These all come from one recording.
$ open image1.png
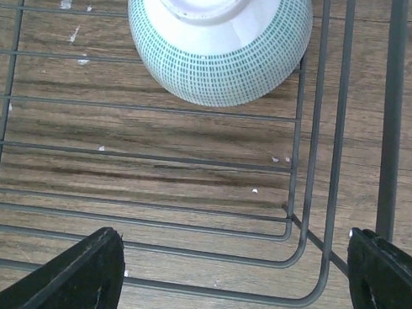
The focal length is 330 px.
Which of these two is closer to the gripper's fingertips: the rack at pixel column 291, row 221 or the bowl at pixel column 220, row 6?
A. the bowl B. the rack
A. the bowl
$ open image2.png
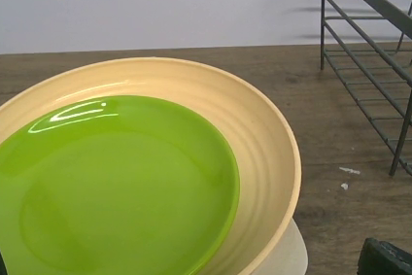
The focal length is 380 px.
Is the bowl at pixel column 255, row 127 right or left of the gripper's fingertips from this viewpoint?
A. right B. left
A. right
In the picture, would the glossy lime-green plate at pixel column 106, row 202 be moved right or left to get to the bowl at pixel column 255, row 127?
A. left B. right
B. right
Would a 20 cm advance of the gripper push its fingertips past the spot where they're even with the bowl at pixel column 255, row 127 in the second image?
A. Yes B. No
A. Yes
